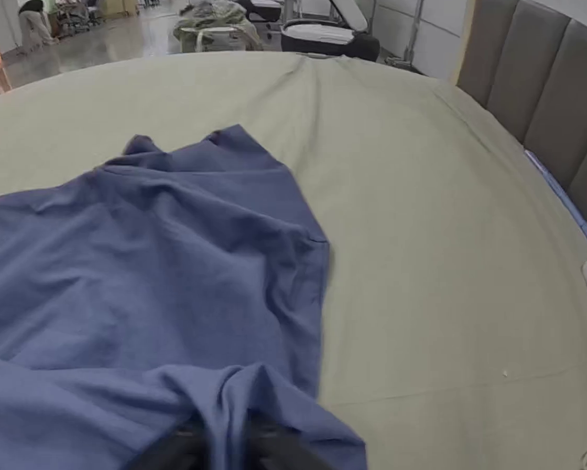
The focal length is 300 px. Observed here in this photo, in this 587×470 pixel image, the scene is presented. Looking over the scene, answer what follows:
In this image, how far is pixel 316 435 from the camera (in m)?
0.122

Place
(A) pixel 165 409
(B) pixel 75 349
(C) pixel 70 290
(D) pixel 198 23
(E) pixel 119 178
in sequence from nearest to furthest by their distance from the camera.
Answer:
(A) pixel 165 409 → (B) pixel 75 349 → (C) pixel 70 290 → (E) pixel 119 178 → (D) pixel 198 23

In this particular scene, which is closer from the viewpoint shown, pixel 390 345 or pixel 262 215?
pixel 390 345

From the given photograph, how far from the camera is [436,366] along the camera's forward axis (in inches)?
7.30

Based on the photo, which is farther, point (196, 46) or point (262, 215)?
point (196, 46)

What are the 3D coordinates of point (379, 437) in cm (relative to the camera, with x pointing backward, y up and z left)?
(-14.8, -11.6, -5.8)

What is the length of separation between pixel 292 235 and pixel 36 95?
72.1 cm

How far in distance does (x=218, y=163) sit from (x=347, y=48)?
212.2 cm

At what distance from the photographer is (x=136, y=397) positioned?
0.381 feet

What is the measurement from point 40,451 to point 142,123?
38.4 cm

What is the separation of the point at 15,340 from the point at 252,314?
17.5cm

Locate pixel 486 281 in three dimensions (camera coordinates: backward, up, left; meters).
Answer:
(-0.250, -0.035, -0.186)

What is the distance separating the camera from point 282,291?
0.659 feet

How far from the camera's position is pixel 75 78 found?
54.0cm

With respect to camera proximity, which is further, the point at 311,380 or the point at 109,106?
the point at 109,106

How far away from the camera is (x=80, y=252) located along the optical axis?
0.194 meters

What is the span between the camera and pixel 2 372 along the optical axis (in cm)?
10.3

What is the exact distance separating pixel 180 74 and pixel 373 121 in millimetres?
367

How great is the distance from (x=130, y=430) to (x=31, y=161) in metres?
0.376

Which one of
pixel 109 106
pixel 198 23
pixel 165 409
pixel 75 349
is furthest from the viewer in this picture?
pixel 198 23

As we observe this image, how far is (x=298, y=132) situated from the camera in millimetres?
366

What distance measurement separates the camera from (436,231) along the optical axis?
0.919 feet

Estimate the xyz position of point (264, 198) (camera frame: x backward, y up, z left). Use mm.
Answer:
(-261, 33, 25)
